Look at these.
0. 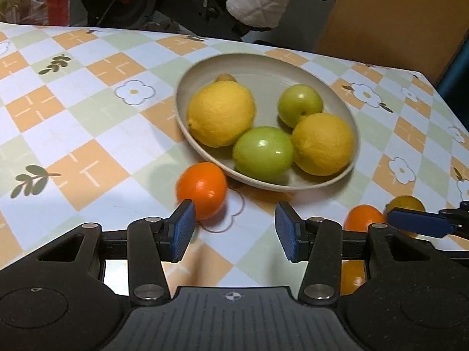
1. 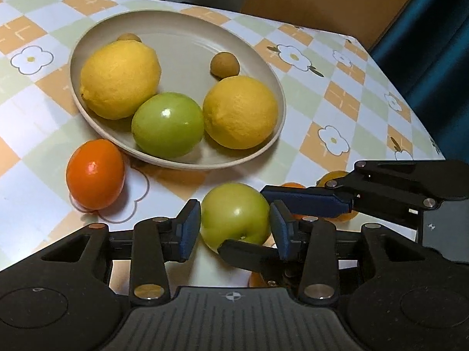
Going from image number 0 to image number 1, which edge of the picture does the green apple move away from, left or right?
right
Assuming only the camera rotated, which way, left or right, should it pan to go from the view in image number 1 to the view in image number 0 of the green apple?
left
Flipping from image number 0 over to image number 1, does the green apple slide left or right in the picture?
left
